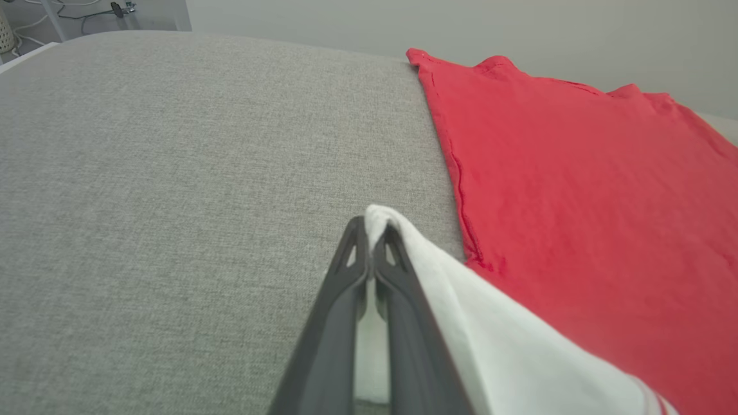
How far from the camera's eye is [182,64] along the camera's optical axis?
26.4 cm

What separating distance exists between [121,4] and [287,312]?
5.595 feet

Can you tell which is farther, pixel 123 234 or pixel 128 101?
pixel 128 101

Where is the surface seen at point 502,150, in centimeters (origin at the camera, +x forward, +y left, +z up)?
(23.6, -9.9, 4.3)

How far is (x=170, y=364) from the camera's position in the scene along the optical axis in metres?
0.119

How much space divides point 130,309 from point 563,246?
0.223 m

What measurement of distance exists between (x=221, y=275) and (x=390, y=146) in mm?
136

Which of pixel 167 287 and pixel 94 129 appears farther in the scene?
pixel 94 129

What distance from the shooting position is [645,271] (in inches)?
7.17

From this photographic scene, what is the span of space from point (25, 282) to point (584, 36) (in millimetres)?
732

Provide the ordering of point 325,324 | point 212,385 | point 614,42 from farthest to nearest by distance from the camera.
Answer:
point 614,42 > point 212,385 > point 325,324

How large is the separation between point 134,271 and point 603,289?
236 millimetres

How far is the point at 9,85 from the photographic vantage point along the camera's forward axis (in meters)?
0.229

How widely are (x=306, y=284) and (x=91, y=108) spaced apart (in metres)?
0.208

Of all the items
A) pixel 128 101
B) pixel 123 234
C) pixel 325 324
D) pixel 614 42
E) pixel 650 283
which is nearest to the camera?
pixel 325 324

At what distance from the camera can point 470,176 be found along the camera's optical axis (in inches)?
8.16

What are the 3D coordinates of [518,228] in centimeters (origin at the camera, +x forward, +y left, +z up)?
(18.7, -8.8, -1.2)

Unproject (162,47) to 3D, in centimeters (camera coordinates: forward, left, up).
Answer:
(28.6, 19.8, 15.3)

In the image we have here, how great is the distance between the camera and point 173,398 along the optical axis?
0.112 m

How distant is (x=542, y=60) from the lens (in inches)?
22.13

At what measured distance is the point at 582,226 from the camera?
0.197 metres

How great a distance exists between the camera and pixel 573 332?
0.151 meters

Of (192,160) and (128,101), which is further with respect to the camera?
(128,101)
